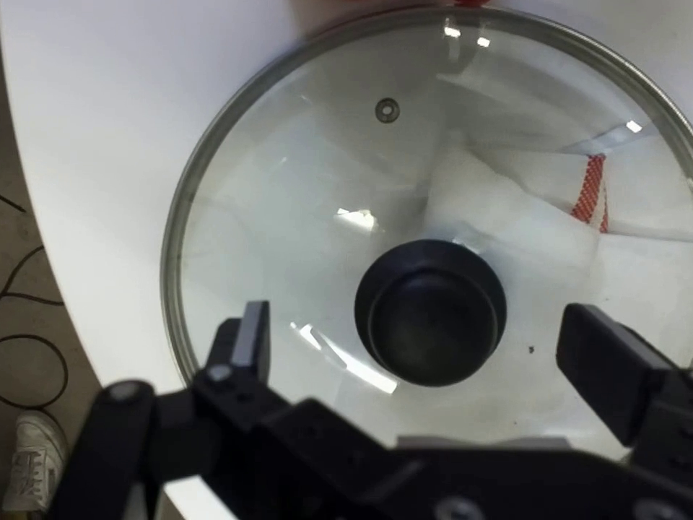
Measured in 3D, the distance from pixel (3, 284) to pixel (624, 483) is 120.6 cm.
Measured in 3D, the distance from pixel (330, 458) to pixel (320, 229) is 17.9 cm.
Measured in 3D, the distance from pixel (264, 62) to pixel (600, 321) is 18.2 cm.
